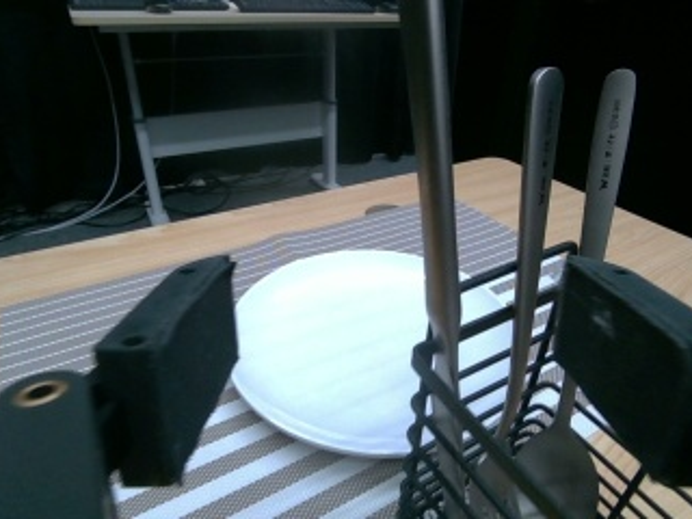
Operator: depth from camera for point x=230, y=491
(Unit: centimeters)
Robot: about 23.7 cm
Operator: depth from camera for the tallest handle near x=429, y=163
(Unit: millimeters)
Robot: about 113 mm
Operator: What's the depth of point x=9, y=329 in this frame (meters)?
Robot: about 0.337 m
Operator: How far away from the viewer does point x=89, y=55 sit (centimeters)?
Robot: about 163.4 cm
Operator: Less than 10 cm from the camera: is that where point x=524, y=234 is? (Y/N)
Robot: N
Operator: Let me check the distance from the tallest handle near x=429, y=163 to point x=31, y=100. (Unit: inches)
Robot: about 76.8 in
